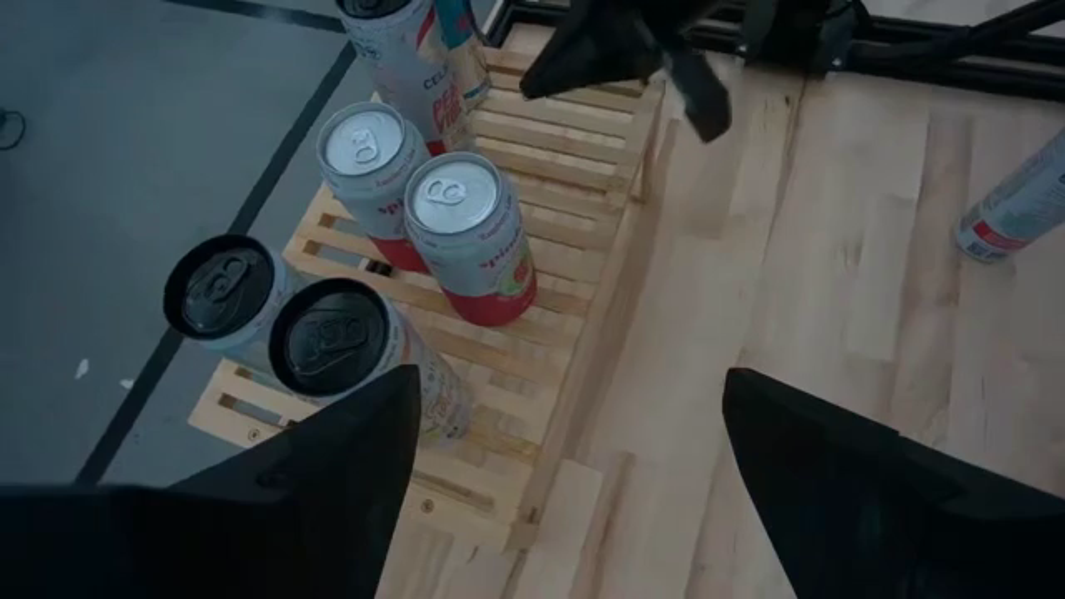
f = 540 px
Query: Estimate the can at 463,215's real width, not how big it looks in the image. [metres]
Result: 0.057
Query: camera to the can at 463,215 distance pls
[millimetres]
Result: 286
